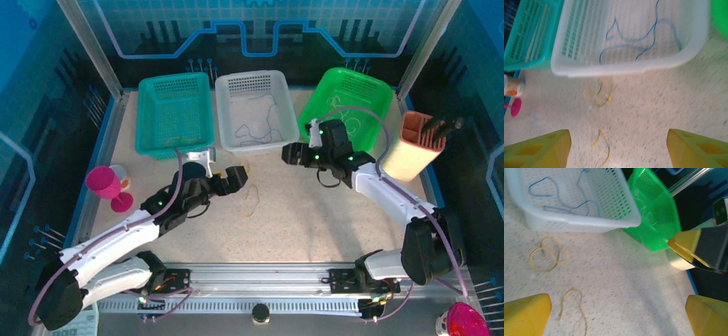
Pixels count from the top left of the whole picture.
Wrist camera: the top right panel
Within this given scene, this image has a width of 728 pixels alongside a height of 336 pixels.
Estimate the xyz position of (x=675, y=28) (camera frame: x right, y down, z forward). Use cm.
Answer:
(11.0, -10.6, 25.3)

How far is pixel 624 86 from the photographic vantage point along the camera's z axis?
0.958 feet

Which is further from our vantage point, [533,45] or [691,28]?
[533,45]

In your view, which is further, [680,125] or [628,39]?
[628,39]

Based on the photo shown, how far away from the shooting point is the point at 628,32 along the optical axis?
1.026ft

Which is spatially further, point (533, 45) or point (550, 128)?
point (533, 45)

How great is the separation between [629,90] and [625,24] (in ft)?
0.53

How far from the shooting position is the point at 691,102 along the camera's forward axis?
218 mm

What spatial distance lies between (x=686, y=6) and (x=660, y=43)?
0.07 meters

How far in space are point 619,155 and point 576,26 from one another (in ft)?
0.94

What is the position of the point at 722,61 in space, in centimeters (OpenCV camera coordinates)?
(16.3, -3.8, 20.9)

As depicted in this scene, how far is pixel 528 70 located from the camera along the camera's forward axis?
54.9 cm

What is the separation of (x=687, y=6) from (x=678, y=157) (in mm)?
256

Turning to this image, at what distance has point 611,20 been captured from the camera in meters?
0.35

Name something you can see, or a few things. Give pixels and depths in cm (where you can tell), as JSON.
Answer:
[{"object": "table", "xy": [672, 105], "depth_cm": 23.2}, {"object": "white basket", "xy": [609, 68], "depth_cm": 18.8}, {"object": "yellowish cable", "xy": [598, 95]}, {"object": "dark cable", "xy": [638, 39]}]

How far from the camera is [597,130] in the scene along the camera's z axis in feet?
0.98

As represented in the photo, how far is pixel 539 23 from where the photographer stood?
1.676ft

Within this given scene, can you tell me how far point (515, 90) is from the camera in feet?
1.65
